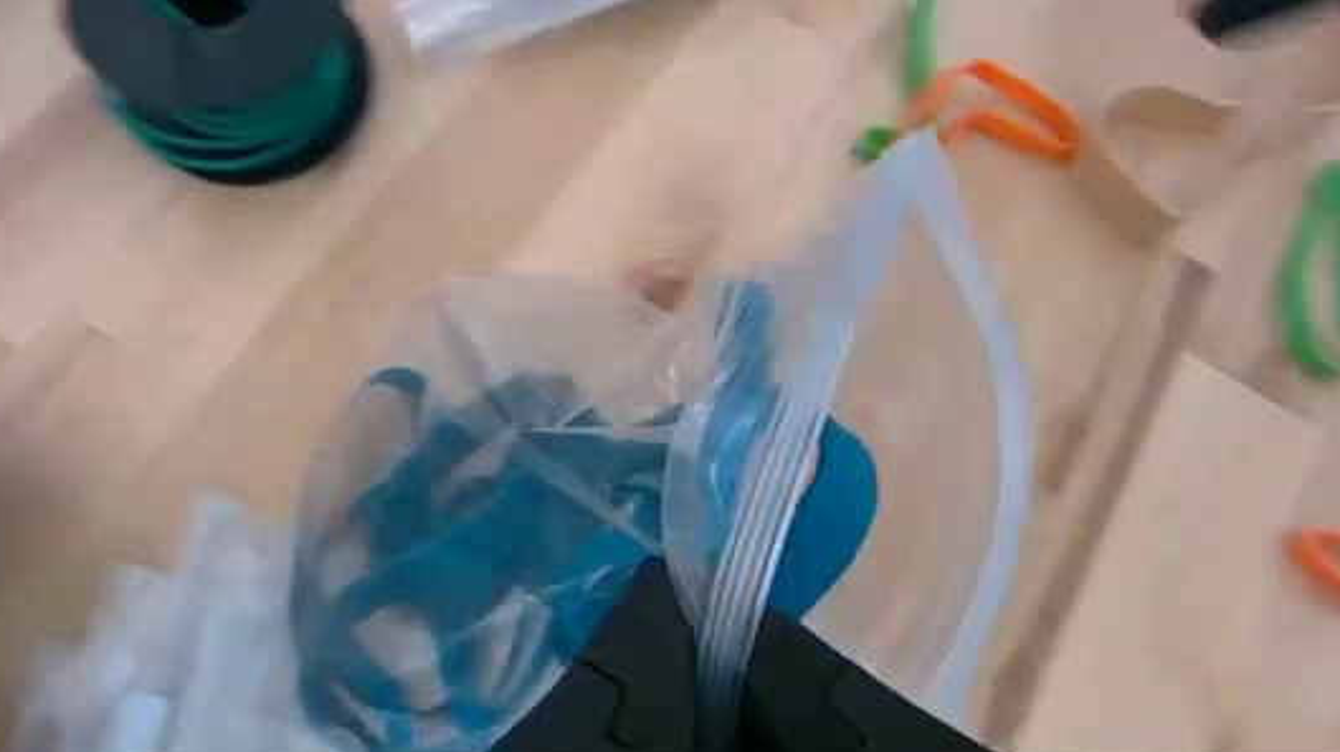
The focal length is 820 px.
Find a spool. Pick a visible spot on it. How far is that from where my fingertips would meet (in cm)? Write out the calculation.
Where the fingertips would meet: pixel (695, 604), depth ≈ 11.0 cm
Spool: pixel (234, 74), depth ≈ 19.7 cm
Forward = object depth - fingertip depth = 19.7 - 11.0 = 8.7 cm
Right of the fingertips ≈ -10.3 cm
Down from the fingertips ≈ -11.2 cm
Distance = √(forward² + right² + down²) = √(8.7² + (-10.3)² + (-11.2)²) = 17.5 cm
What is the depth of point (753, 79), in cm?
25.4
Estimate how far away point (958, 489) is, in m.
0.23
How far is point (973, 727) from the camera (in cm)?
20.5
